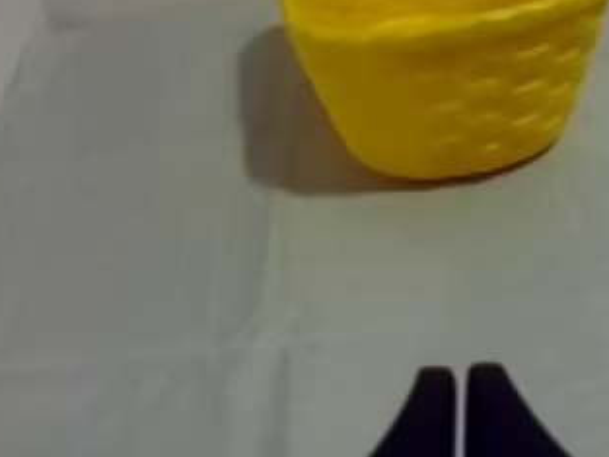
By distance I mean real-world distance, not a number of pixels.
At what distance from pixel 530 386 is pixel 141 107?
1.292 ft

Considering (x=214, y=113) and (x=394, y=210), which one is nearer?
(x=394, y=210)

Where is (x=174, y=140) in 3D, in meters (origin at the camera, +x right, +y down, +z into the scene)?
(-0.097, -0.064, 0.548)

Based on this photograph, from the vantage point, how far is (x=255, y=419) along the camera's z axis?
352 mm

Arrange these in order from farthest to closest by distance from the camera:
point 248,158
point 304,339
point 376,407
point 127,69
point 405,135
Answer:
point 127,69 → point 248,158 → point 405,135 → point 304,339 → point 376,407

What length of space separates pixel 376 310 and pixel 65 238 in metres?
0.226

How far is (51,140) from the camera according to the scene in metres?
0.589

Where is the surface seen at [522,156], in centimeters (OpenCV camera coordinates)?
(13.1, -4.4, 44.0)

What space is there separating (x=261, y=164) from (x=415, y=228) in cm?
12.8

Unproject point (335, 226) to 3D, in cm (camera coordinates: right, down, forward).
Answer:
(1.8, -0.1, 44.3)

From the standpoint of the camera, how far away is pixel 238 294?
0.417 meters

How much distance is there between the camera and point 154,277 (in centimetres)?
44.2

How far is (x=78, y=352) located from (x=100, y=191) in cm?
14.7

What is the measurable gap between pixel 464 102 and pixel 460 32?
1.83 inches

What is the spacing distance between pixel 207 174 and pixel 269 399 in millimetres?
197

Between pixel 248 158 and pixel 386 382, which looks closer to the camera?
pixel 386 382

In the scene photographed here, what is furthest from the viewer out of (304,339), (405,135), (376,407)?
(405,135)

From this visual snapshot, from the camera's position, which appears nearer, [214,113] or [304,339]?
[304,339]

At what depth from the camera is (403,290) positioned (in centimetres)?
39.5

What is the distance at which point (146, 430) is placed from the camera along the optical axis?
360mm

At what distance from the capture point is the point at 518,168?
0.449m

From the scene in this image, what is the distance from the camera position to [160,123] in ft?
1.872

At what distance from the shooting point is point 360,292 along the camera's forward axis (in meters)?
0.399
